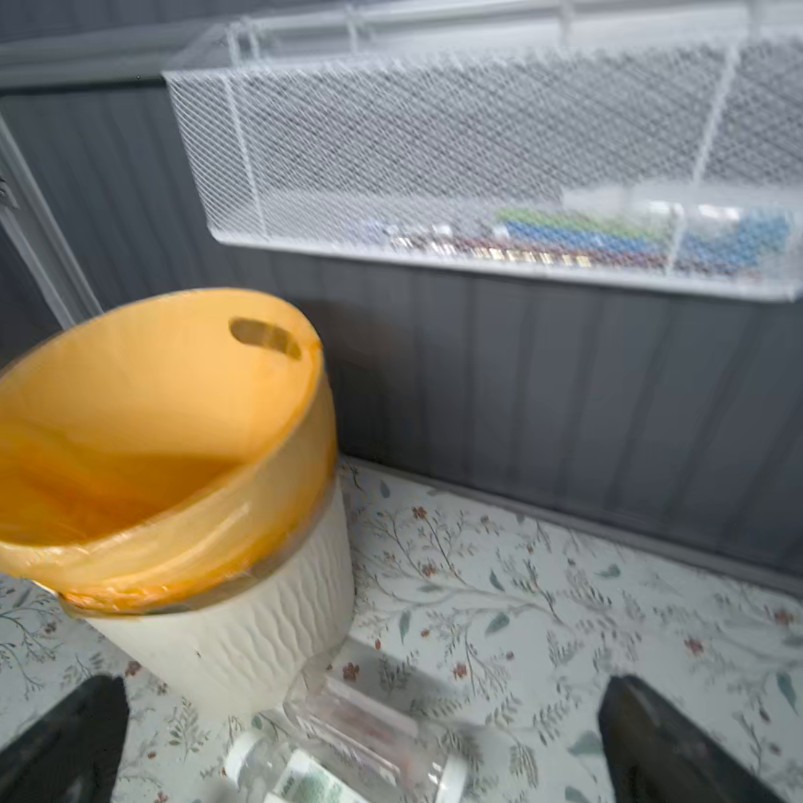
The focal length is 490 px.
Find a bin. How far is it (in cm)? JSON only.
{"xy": [132, 475], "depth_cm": 46.3}
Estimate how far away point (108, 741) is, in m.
0.086
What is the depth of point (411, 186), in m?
0.324
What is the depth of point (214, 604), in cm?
31.4
